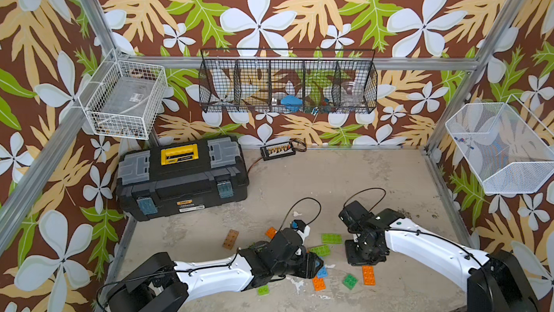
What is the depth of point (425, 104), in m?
1.108
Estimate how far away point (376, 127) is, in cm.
119.5
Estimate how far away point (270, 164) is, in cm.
117.6
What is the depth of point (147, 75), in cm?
95.3
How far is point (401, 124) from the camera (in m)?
1.183
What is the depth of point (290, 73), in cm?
96.6
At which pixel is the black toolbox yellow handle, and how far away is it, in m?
(164, 180), 0.904 m
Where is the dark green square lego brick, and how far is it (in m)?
(349, 281), 0.863 m
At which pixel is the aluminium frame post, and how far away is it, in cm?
(470, 84), 100.3 cm
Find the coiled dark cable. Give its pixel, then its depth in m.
(290, 140), 1.238 m
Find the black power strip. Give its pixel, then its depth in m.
(286, 149), 1.207 m
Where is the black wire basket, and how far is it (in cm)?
(259, 80), 100.8 cm
